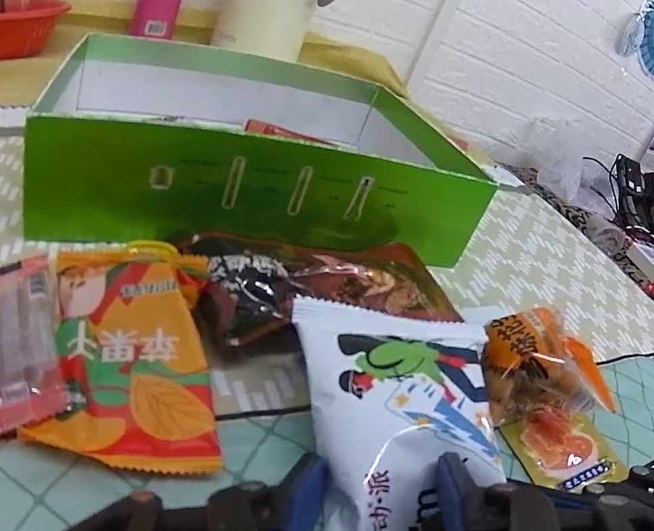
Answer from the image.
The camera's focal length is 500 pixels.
the surface at column 497, row 44 distance from lens = 906 millimeters
the surface at column 419, row 87 to the surface at column 497, row 44 straight line = 191 millimeters
deeper object, the surface at column 475, row 368 vs the surface at column 474, row 49 = The surface at column 474, row 49
the surface at column 419, row 87 camera depth = 916 millimeters
